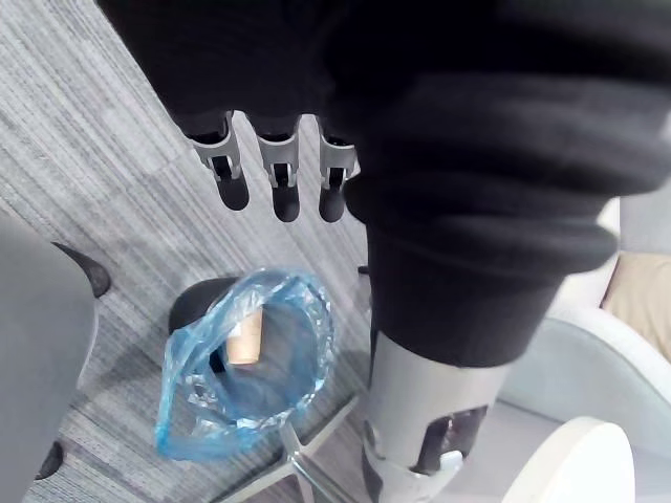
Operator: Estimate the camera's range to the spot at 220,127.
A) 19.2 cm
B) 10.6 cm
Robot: B
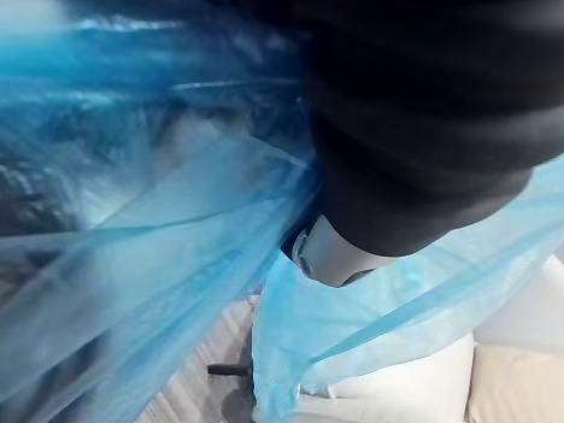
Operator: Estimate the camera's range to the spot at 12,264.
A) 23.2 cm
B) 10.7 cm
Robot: B
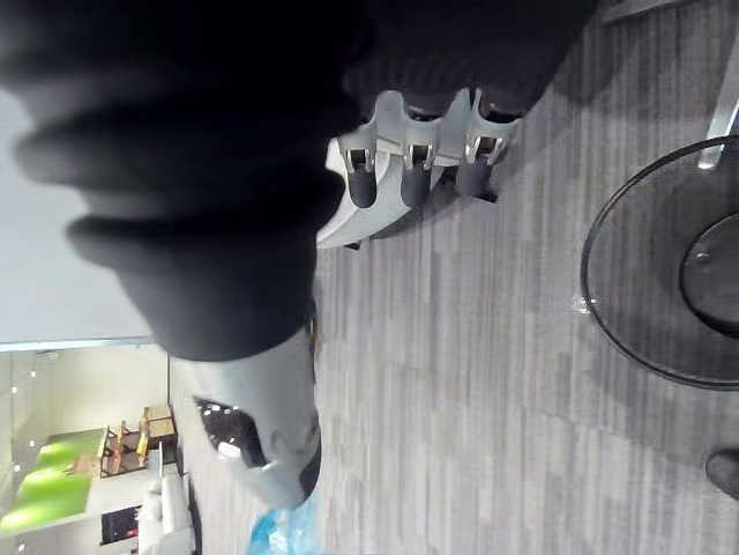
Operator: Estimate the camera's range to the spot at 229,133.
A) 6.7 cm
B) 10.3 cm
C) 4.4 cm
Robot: C
